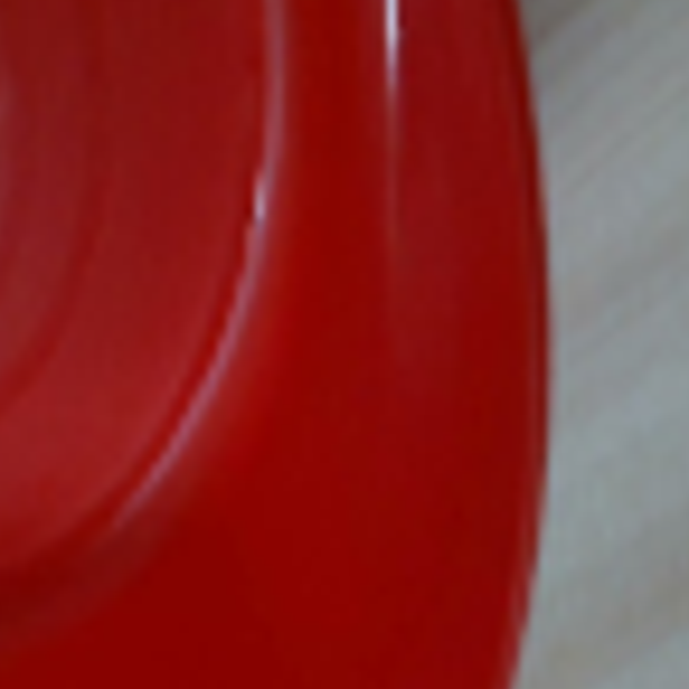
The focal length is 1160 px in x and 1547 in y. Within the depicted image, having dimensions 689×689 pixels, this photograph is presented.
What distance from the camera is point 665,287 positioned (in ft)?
0.402

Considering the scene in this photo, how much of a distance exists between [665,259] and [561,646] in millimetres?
39

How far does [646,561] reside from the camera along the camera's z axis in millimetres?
135

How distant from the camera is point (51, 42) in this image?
110mm

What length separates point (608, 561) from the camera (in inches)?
5.32

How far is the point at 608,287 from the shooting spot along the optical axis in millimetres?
122

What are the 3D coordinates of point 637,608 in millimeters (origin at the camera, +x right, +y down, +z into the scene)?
(35, 23, 138)

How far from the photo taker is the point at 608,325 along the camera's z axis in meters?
0.124

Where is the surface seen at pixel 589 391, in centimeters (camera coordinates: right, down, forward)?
(2.7, 0.4, 12.7)

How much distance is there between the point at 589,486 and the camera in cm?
13.1

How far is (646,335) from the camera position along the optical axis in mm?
125

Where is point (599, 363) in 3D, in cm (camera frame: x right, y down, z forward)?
(2.7, 0.2, 12.6)

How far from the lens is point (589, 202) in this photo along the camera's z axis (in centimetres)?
11.9
